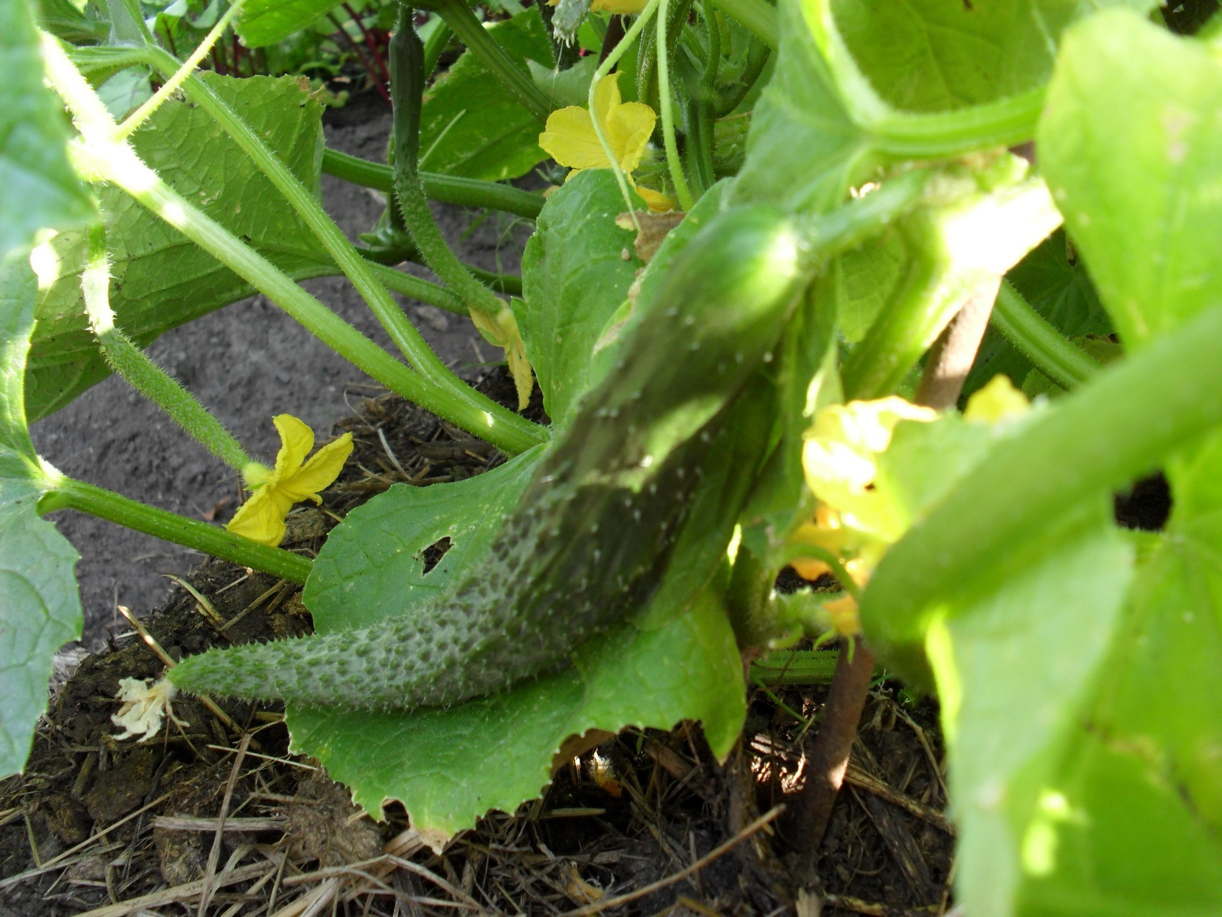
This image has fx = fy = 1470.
- How broad is the plant stalk near (175, 527) in cm? Leave out the unit.
= 0.6
- What's the z-distance of the green stem near (346, 260) from the camera in cm? Leave out the unit.
= 36.0
